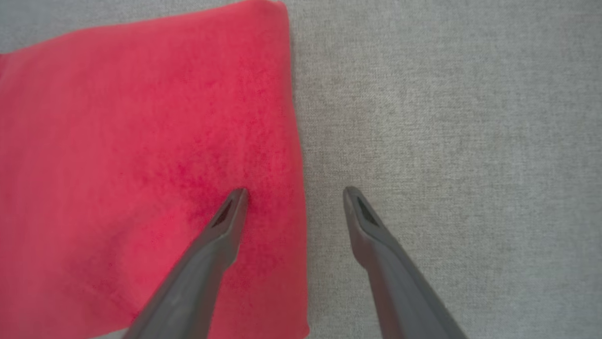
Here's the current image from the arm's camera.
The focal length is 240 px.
how far away is point (313, 7) from the camera in this shot Answer: 134 mm
Can you tell how far point (561, 32) is from the camera? Answer: 123 mm
Given 280 mm, is point (336, 89) nearer the camera than that? Answer: yes
depth from camera for point (503, 58) Answer: 123 mm
depth of point (567, 73) Answer: 119 mm
Camera distance of point (530, 264)? Answer: 107 mm
In three-dimensional space, how far apart are point (325, 206) and point (503, 58)? Answer: 120 mm
In this picture, how far from the camera is point (325, 206)? Answer: 120 mm
